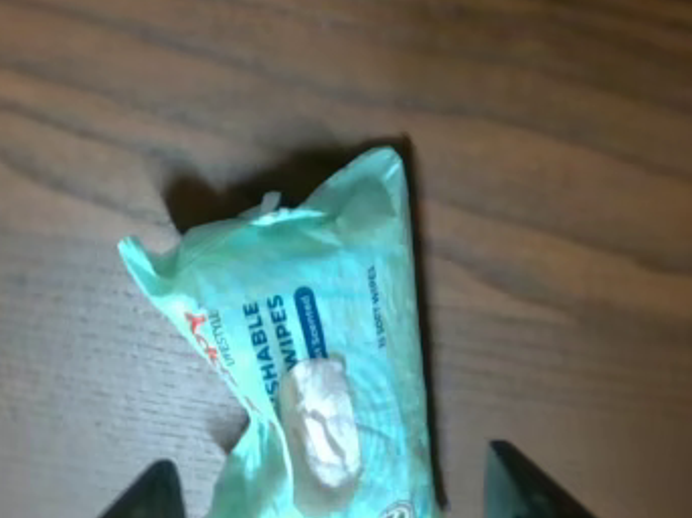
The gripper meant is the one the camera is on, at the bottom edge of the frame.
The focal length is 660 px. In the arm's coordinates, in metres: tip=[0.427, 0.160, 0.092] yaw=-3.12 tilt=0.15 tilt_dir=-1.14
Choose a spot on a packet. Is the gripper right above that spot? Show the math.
Packet: at (284, 282)
Where the gripper would land: (333, 333)
Error right in the picture ≈ -0.012 m
Error up in the picture ≈ 0.012 m
Picture right, in the arm's axes = (cos(yaw), sin(yaw)) = (cos(-3.12), sin(-3.12)) = (-1.000, -0.022)
Picture up, in the arm's axes = (-sin(yaw), cos(yaw)) = (0.022, -1.000)
Move = error right × picture right + error up × picture up = -0.012 × (-1.000, -0.022) + 0.012 × (0.022, -1.000) = (0.012, -0.012) m
New position = tip + move = (0.427, 0.160) + (0.012, -0.012) = (0.439, 0.148) m
Distance to move = √(0.012² + (-0.012)²) = 0.017 m
Lined up (within 0.02 m)? 0.017 < 0.02, so yes
